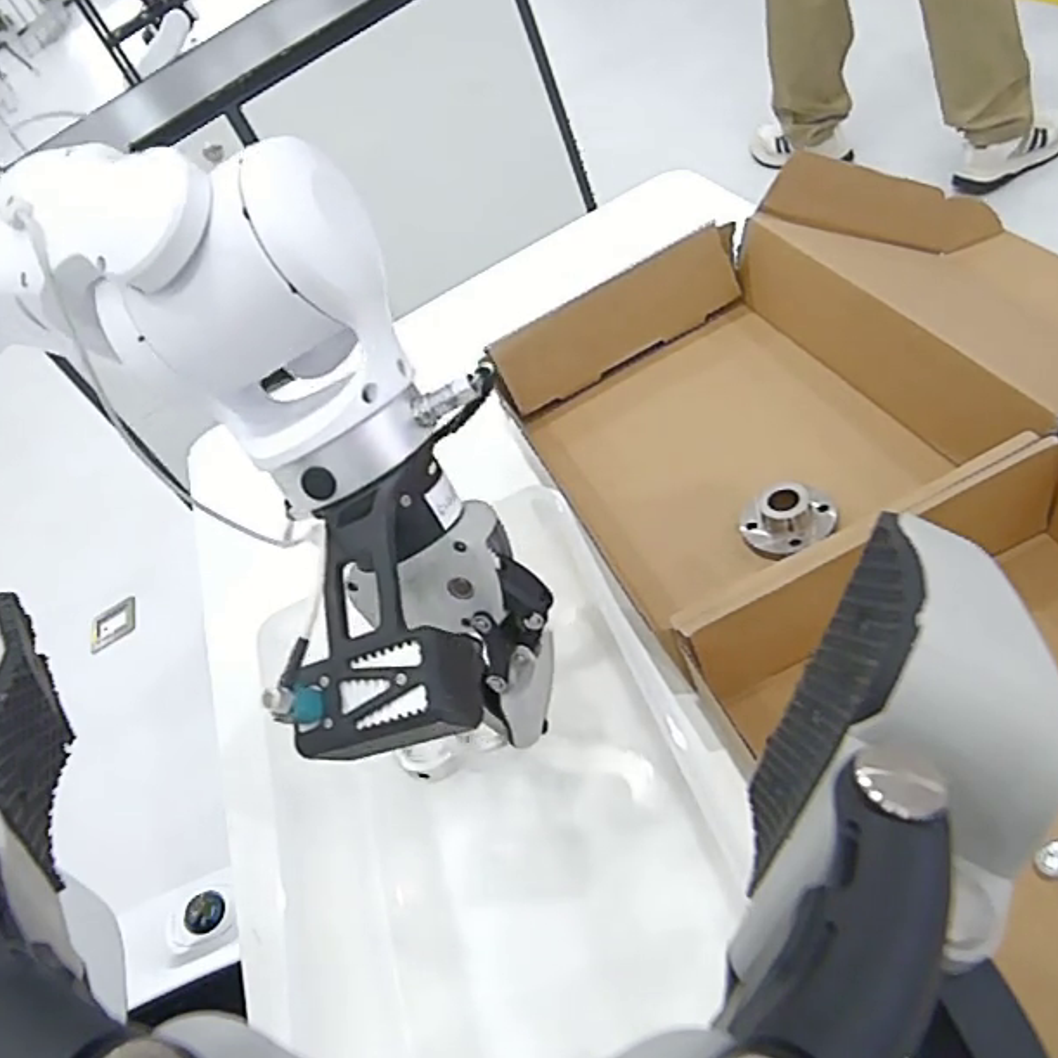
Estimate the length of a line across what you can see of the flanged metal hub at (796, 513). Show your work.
Real size ≈ 5.4 cm
Opposite edges: (746, 541), (826, 497)
Size in the image = √((826 − 746)² + (541 − 497)²) = 91 px
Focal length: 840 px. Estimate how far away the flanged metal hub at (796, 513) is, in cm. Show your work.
Distance = focal length × real size / size in the image = 840 × 5.4 / 91 = 49.8 cm
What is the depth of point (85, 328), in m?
0.338
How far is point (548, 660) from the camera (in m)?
0.393
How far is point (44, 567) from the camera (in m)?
2.128
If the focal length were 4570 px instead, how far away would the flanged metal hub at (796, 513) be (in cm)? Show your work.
Distance = focal length × real size / size in the image = 4570 × 5.4 / 91 = 271.2 cm
